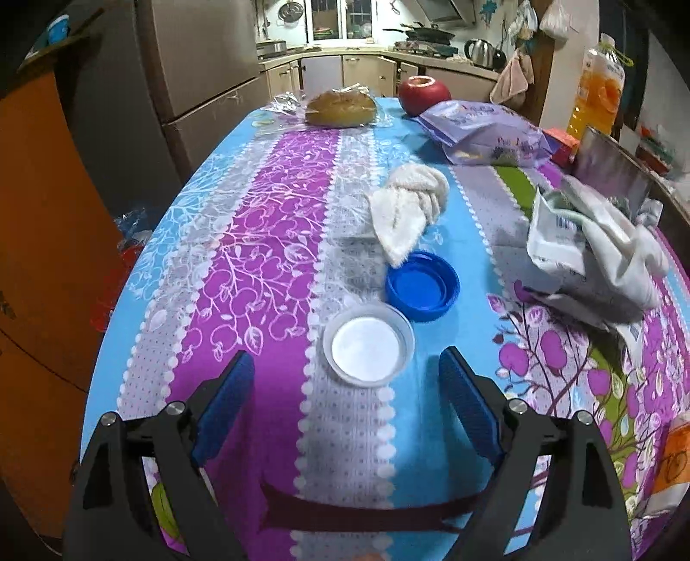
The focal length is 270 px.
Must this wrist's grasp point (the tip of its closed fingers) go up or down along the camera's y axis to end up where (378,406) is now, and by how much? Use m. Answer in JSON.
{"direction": "down", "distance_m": 0.020}

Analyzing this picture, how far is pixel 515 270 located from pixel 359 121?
0.267 m

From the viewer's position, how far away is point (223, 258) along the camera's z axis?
16.7 cm

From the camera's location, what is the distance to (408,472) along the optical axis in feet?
0.296

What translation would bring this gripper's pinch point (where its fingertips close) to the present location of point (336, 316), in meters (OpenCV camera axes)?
(-0.005, -0.018, 0.007)

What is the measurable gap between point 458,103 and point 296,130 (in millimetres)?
211

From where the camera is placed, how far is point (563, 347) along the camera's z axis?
11.8 cm

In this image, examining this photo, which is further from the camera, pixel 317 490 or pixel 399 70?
pixel 399 70

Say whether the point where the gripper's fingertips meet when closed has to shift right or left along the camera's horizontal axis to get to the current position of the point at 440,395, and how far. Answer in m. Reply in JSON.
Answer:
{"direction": "right", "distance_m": 0.044}

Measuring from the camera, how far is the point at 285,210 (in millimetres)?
196

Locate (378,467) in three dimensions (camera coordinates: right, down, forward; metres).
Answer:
(0.013, 0.077, 0.093)

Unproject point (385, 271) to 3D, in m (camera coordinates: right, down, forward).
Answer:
(0.022, -0.008, 0.156)

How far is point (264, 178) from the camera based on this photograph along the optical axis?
230 millimetres

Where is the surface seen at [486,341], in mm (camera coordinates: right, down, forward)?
(75, 30, 126)

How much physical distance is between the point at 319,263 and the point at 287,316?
40 millimetres

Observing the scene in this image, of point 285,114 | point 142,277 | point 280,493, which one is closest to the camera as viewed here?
point 280,493

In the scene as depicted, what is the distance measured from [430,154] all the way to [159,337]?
298mm

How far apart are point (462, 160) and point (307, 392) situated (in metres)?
0.257

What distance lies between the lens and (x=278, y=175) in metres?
0.232

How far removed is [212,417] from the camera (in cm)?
7.1

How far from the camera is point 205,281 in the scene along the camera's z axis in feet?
0.510

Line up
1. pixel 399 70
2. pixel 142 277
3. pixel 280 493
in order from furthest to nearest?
pixel 399 70 → pixel 142 277 → pixel 280 493

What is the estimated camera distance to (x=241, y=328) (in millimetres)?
135

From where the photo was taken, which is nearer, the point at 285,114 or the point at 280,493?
the point at 280,493

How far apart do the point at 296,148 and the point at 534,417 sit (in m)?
0.310

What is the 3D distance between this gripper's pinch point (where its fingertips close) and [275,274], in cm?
6.6
